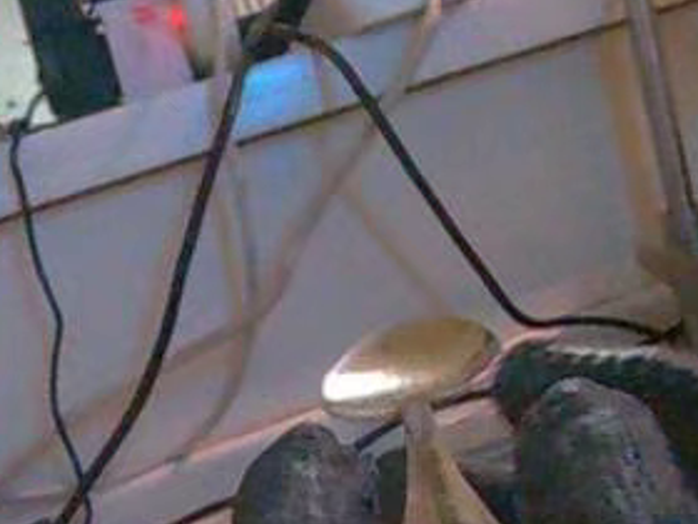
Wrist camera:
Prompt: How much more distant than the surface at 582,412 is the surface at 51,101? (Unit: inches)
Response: 20.2

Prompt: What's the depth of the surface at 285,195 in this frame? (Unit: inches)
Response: 22.2

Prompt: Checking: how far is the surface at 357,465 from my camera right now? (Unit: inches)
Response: 3.7

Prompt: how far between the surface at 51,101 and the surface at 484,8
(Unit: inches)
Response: 10.1

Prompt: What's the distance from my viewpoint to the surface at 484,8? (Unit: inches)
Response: 22.8

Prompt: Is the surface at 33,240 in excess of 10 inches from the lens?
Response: yes

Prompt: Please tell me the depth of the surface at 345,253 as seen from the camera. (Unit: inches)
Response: 22.9

